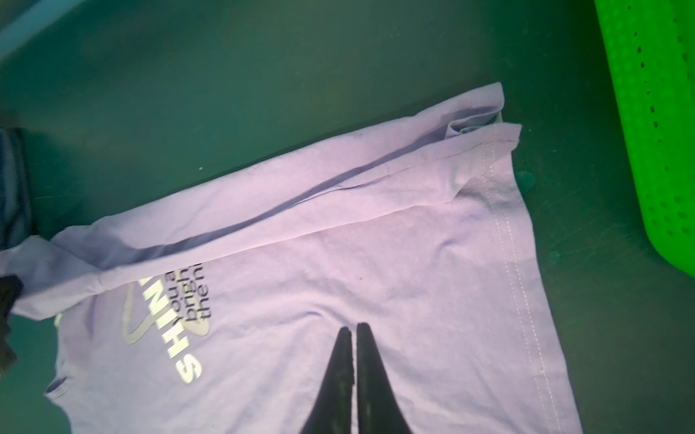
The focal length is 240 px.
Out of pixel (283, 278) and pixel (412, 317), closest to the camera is pixel (412, 317).
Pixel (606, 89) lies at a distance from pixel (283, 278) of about 27.8 cm.
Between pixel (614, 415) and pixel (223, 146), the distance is 36.8 cm.
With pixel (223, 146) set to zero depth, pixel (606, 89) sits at -8.7 cm.
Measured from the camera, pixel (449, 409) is 19.2 cm away.
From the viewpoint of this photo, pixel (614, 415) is 16.4 cm away.
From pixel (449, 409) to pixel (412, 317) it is 7.1 cm.
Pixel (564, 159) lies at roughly 16.8 cm from the camera.
